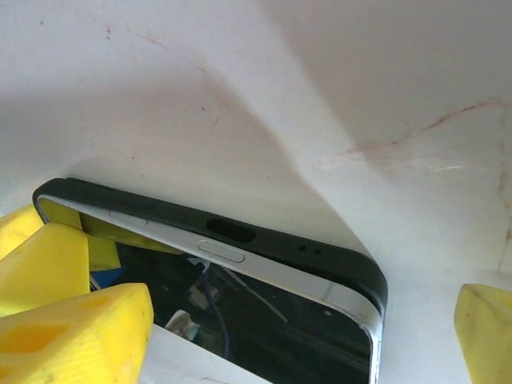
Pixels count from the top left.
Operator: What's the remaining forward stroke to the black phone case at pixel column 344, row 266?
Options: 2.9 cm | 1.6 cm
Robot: 1.6 cm
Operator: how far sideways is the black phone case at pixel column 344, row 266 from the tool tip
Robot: Right 1.2 cm.
